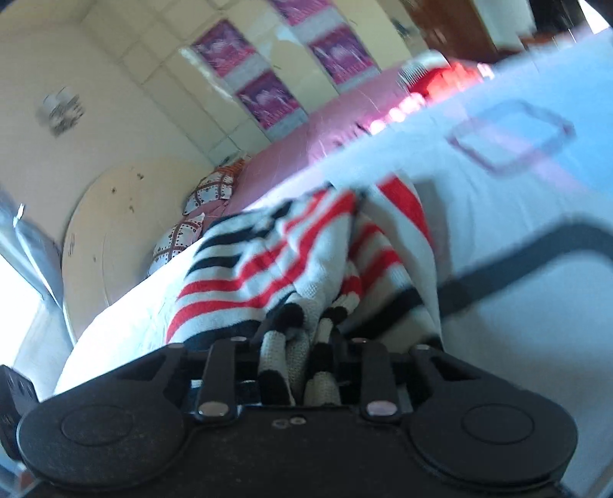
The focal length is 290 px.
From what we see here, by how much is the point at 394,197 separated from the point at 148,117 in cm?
257.1

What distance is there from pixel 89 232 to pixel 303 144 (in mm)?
1243

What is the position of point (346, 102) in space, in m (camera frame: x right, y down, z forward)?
(0.252, -0.908, 1.466)

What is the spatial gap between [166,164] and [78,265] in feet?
3.767

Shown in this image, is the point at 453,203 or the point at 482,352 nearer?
the point at 482,352

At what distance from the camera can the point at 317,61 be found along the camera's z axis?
78.82 inches

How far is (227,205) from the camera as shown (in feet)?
5.189

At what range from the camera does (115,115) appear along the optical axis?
1670 mm

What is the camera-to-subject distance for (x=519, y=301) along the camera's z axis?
126 millimetres

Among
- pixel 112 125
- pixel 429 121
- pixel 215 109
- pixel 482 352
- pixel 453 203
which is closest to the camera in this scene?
pixel 482 352

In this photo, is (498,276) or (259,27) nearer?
(498,276)

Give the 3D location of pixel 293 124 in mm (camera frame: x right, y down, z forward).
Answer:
(-78, -1225, 2386)

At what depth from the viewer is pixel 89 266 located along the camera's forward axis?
111.6 cm

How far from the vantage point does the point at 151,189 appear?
1.695m

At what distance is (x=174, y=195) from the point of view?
1.885 m

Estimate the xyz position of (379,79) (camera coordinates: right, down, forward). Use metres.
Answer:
(0.473, -1.116, 1.469)

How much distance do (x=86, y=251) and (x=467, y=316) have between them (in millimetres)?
1523

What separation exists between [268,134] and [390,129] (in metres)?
2.361

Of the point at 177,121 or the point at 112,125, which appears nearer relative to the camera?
the point at 112,125

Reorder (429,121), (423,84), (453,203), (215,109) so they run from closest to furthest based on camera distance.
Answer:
(453,203)
(429,121)
(423,84)
(215,109)

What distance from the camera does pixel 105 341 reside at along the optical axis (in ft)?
1.718

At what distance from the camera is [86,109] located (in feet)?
4.620
